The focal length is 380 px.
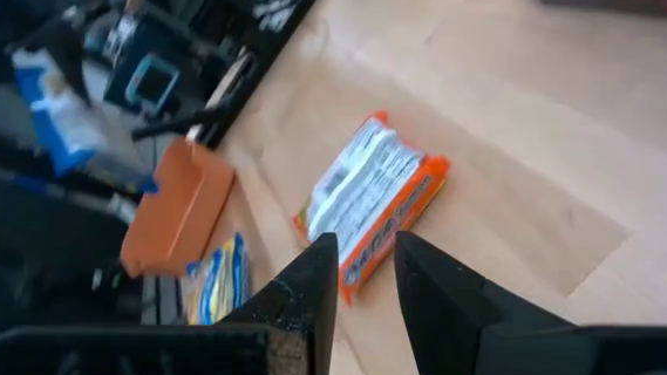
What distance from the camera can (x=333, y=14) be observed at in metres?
0.546

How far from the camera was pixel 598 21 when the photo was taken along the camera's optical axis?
25.9cm

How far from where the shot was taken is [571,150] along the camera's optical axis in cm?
24.1

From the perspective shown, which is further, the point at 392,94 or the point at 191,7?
the point at 191,7

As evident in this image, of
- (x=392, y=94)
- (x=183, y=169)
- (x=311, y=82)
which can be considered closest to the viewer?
(x=392, y=94)

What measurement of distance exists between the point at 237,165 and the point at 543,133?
0.446 metres

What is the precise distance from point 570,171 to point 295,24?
51.0 centimetres

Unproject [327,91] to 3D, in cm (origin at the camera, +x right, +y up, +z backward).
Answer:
(-0.8, 12.1, -47.8)

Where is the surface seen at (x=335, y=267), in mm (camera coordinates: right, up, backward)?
(1, -19, -88)

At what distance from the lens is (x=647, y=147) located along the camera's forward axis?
0.212 m

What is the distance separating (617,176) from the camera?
8.56 inches

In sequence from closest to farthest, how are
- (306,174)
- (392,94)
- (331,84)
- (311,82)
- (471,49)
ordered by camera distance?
(471,49), (392,94), (306,174), (331,84), (311,82)

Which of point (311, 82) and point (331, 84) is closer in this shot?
point (331, 84)

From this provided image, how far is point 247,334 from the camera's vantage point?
0.035 metres

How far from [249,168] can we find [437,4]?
0.330m

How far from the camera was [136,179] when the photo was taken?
37.3 cm

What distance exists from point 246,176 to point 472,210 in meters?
0.362

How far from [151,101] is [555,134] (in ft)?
8.839

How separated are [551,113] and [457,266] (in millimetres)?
227

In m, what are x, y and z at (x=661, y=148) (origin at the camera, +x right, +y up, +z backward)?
(0.179, 0.021, -0.207)

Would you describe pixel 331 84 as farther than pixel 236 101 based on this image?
No

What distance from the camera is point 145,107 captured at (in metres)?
2.529

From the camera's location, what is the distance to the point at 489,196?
269mm
